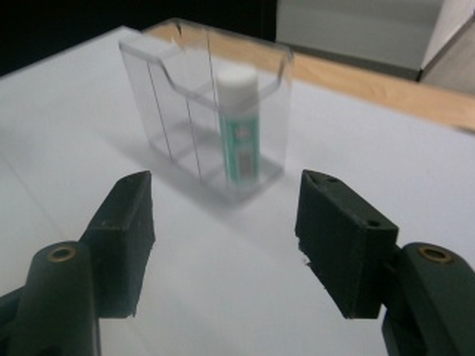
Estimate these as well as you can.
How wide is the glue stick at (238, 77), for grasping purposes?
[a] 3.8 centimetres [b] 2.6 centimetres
[b] 2.6 centimetres
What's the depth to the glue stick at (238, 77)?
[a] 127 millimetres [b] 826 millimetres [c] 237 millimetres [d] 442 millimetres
[c] 237 millimetres
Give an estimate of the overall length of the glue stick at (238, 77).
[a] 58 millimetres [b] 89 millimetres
[b] 89 millimetres
